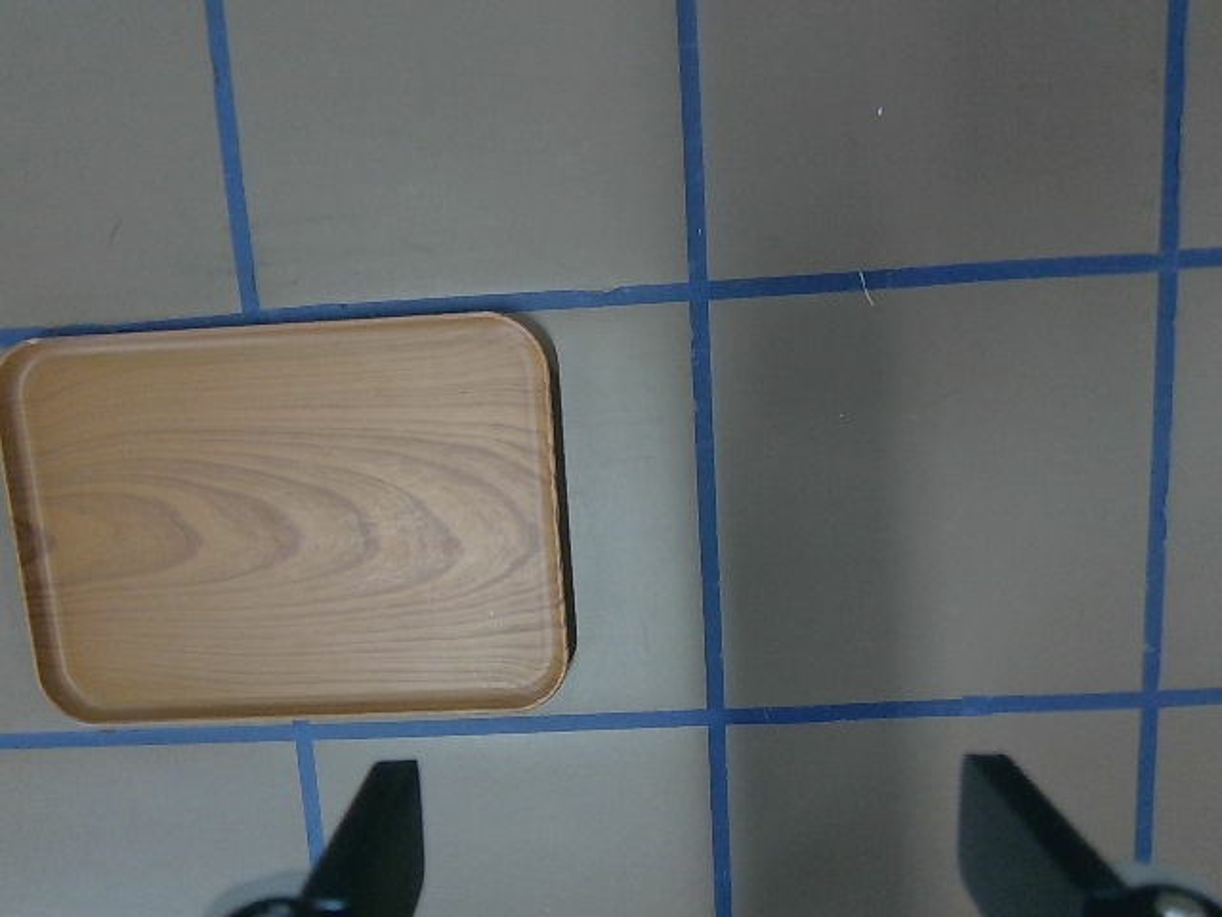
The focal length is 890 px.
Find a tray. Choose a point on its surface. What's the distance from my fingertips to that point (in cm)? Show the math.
Where the fingertips would meet: at (684, 779), depth ≈ 16.0 cm
Tray: at (277, 520), depth ≈ 50.1 cm
Forward = object depth − fingertip depth = 50.1 − 16.0 = 34.1 cm
Right of the fingertips ≈ -20.4 cm
Down from the fingertips ≈ -2.4 cm
Straight-line distance = √(forward² + right² + down²) = √(34.1² + (-20.4)² + (-2.4)²) = 39.8 cm
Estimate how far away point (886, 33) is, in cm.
44.7
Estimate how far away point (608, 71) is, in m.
0.456
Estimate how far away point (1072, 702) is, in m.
0.498
